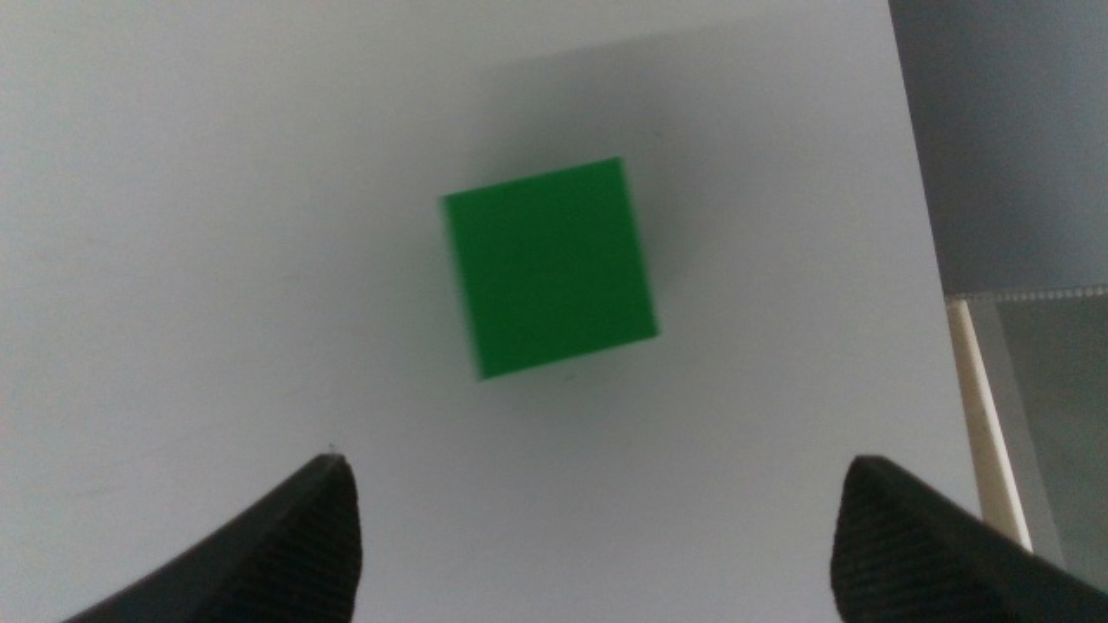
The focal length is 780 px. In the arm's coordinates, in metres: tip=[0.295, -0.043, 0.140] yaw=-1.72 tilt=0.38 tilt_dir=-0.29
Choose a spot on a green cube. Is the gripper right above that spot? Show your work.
Green cube: pixel (551, 265)
Spot straight below the gripper: (550, 415)
Error right in the image ~ -0.004 m
Error up in the image ~ 0.045 m
Image right, in the arm's axes = (cos(yaw), sin(yaw)) = (cos(-1.72), sin(-1.72)) = (-0.149, -0.989)
Image up, in the arm's axes = (-sin(yaw), cos(yaw)) = (0.989, -0.149)
Move = error right * image right + error up * image up = -0.004 * (-0.149, -0.989) + 0.045 * (0.989, -0.149) = (0.045, -0.003) m
Target = tip + move = (0.295, -0.043) + (0.045, -0.003) = (0.340, -0.046) m
Length of the move = sqrt(0.045**2 + (-0.003)**2) = 0.045 m
Lined up (within 0.02 m)? 0.045 >= 0.02, so no
